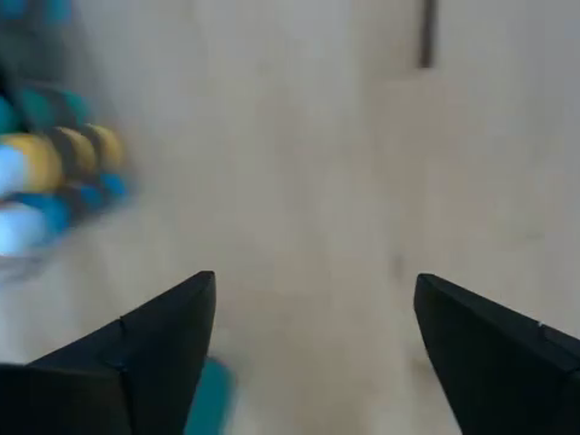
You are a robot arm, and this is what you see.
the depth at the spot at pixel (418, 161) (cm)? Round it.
25 cm, roughly.
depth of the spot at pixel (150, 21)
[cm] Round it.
It's 26 cm away.
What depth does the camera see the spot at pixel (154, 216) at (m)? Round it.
Depth: 0.31 m.
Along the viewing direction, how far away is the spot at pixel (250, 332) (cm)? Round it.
It's about 32 cm away.
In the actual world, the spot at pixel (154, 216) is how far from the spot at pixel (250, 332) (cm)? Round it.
12 cm
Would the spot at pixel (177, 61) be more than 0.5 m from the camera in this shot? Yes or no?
no
